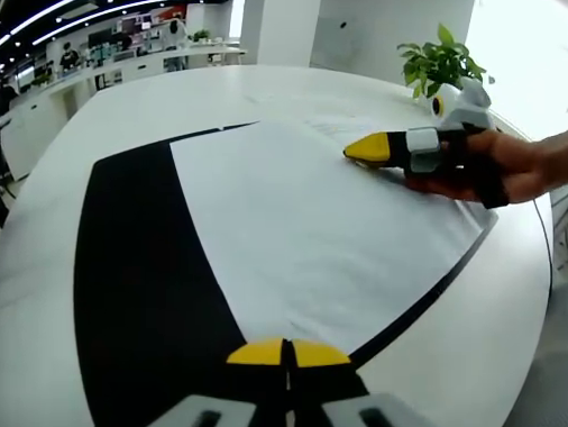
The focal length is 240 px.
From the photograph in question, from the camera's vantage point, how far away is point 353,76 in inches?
39.94

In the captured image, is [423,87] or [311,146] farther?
[423,87]

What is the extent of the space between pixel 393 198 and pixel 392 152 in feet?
0.151

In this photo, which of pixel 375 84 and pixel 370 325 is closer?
pixel 370 325

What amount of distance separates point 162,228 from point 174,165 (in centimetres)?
9.5

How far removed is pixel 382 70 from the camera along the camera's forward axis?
2.311m

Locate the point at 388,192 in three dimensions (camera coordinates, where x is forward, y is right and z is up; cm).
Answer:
(22.6, 10.7, 2.3)

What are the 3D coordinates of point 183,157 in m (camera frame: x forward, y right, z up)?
(0.246, -0.113, 0.064)

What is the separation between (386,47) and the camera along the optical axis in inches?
83.37

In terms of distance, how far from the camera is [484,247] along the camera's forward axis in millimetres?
198

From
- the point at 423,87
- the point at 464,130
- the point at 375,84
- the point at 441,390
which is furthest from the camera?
the point at 375,84

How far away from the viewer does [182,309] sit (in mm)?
124

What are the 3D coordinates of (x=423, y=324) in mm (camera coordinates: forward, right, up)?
(131, 98, -76)

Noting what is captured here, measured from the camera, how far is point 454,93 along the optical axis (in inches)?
7.30

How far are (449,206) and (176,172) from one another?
0.303 meters

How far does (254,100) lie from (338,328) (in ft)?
1.424

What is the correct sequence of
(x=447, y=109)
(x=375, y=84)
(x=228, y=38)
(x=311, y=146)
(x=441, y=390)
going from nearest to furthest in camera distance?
(x=441, y=390), (x=447, y=109), (x=311, y=146), (x=375, y=84), (x=228, y=38)

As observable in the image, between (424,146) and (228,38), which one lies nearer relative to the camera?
(424,146)

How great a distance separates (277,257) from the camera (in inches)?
6.24

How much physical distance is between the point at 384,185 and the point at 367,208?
5.0 centimetres

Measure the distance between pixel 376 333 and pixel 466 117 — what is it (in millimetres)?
228

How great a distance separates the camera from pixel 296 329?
0.401 ft

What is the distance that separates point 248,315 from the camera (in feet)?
0.413
